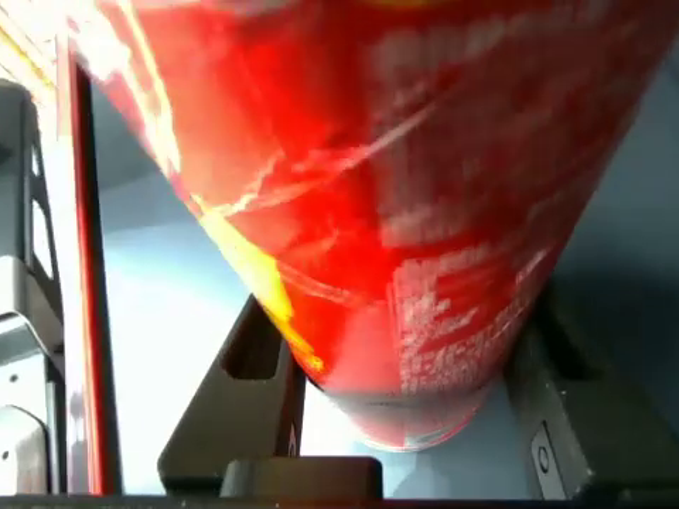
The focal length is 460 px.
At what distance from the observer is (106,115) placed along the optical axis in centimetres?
28.8

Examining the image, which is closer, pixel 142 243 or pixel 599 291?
pixel 599 291

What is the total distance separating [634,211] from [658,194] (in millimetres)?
14

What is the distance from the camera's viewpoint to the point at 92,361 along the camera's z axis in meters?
0.222

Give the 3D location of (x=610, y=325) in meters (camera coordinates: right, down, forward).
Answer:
(0.114, 0.030, 0.190)

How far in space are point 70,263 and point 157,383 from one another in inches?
3.23

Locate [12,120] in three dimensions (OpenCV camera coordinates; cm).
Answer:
(-30.3, -12.4, 45.4)

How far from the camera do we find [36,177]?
0.442 metres

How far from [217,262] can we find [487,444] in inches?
5.85

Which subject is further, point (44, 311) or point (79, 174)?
point (44, 311)

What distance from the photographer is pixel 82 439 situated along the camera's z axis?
8.16 inches

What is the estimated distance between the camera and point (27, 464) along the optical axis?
1.104 ft

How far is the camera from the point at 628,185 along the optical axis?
0.212 metres

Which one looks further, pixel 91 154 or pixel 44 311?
pixel 44 311

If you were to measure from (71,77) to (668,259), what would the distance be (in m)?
0.341

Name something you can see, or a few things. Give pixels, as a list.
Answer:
- can [412,212]

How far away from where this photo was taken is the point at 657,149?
0.216m

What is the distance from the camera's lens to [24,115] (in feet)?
1.516
